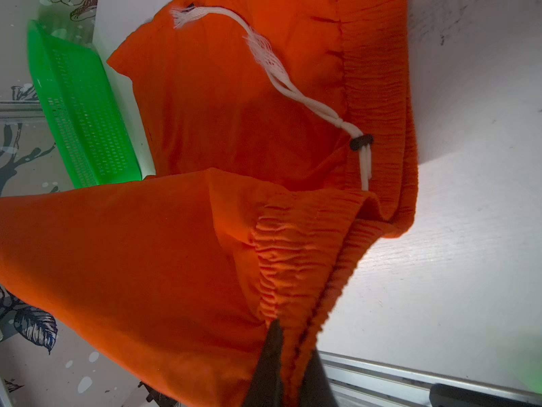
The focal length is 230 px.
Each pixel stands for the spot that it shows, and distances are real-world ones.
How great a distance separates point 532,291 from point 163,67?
1.628ft

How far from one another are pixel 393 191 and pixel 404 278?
10.1 centimetres

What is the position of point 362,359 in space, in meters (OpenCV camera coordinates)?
(0.118, 0.187, 0.286)

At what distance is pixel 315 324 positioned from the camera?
8.0cm

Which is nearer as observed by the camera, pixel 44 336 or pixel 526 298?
pixel 526 298

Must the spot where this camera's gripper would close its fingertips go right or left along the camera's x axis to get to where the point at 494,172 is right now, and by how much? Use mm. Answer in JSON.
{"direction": "right", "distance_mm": 152}

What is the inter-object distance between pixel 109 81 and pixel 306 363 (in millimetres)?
698

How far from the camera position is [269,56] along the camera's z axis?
0.227 metres

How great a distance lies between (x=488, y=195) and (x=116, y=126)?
673 mm

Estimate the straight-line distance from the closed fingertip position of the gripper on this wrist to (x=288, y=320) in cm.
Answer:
1.6

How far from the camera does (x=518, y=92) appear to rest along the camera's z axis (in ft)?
0.427

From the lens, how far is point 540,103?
0.125 meters

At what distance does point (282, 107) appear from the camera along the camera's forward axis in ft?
0.786

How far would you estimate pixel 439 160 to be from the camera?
0.553 feet

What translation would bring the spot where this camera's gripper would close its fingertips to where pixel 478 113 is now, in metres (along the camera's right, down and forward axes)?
(0.137, -0.108, 0.051)

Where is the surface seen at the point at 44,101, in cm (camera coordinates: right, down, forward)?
(-59.5, -25.2, 65.1)

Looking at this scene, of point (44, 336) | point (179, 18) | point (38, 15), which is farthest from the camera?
point (44, 336)

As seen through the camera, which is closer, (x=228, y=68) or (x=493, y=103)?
(x=493, y=103)

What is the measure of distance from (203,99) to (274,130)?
0.451 ft

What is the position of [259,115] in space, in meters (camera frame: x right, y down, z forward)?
(-0.011, -0.094, 0.262)

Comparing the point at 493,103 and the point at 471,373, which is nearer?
the point at 493,103

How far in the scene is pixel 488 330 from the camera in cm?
17.8

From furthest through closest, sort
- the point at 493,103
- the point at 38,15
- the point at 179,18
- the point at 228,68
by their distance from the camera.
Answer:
the point at 38,15 → the point at 179,18 → the point at 228,68 → the point at 493,103

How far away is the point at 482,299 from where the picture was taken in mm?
175

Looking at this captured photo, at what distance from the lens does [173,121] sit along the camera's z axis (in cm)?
39.4

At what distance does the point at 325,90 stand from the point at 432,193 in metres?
0.124

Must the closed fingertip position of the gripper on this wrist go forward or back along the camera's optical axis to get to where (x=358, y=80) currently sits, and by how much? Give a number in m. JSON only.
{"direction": "forward", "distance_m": 0.084}
